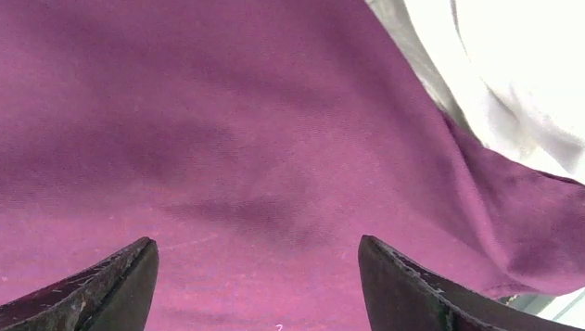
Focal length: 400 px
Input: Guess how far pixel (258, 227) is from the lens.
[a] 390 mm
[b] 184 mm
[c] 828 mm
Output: [b]
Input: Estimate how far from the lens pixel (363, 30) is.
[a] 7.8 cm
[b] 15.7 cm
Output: [b]
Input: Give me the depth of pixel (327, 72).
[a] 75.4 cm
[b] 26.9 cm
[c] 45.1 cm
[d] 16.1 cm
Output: [d]
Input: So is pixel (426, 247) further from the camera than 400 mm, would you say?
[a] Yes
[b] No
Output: [b]
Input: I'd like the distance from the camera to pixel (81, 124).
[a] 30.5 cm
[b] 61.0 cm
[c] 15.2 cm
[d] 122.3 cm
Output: [c]
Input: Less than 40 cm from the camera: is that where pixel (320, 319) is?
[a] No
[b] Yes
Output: [b]
